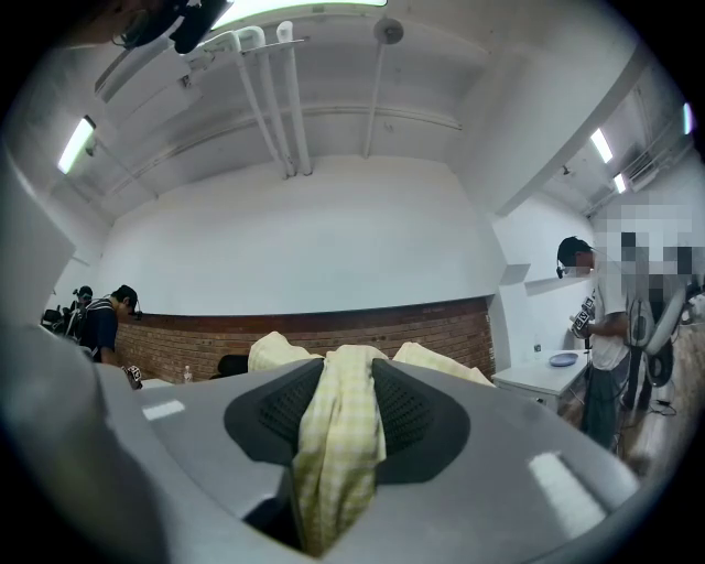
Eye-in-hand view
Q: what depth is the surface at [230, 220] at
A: 1.32 m
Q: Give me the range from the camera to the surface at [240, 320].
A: 1.22 m
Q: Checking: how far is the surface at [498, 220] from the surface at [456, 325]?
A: 1.08 m
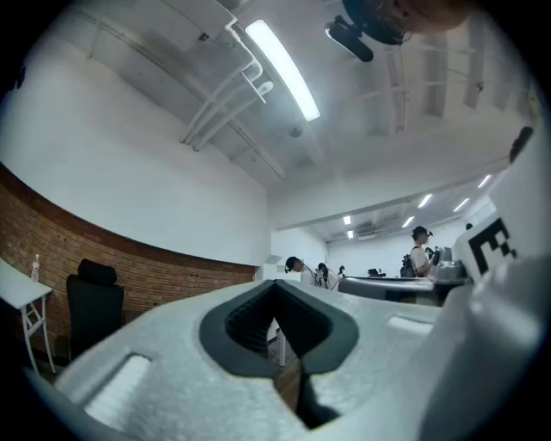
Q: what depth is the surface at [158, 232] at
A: 1.05 m
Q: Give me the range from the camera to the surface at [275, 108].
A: 1.51 m
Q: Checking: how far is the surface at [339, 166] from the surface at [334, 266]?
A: 6.05 m
